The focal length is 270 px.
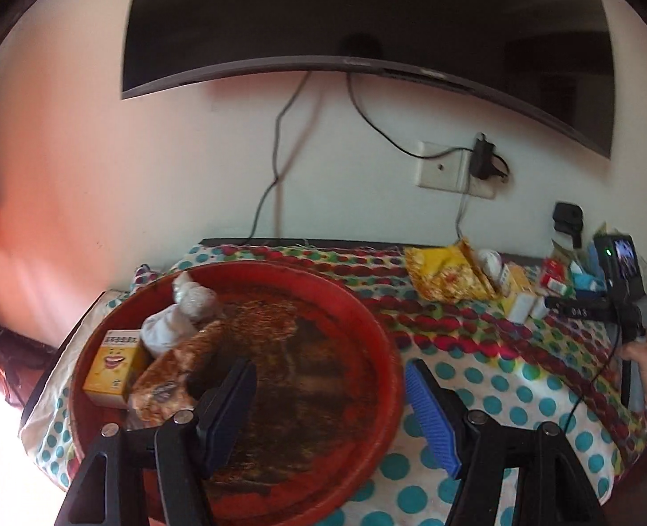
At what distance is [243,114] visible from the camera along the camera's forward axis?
418 millimetres

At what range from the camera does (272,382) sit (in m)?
0.24

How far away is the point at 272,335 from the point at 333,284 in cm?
9.4

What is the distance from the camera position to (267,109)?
0.41 m

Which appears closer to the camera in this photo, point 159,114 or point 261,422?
point 261,422

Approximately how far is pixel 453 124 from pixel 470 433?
508 mm

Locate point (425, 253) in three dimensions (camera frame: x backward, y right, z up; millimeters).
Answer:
(-391, 153, 16)

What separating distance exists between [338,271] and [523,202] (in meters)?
0.45

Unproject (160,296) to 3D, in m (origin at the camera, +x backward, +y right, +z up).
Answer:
(-0.310, -0.214, -0.039)

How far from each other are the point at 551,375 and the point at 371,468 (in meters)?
0.25

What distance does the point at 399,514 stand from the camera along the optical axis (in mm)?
128

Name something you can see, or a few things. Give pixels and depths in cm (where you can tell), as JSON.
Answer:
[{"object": "brown snack pack", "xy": [174, 368], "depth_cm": 16.7}, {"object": "yellow carton", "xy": [110, 366], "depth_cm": 19.2}, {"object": "basin", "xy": [392, 368], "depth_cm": 21.3}, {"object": "white sock ball", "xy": [163, 332], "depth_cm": 23.5}, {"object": "knotted clear bag", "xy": [192, 295]}, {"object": "dotted cloth", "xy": [503, 381], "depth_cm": 23.3}]

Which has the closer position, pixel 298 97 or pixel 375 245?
pixel 298 97

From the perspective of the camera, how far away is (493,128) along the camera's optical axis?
1.344 feet

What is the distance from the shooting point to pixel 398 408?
0.18 metres

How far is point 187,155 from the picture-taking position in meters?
0.45

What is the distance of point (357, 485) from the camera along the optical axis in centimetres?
12.6

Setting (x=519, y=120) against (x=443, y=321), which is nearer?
(x=443, y=321)
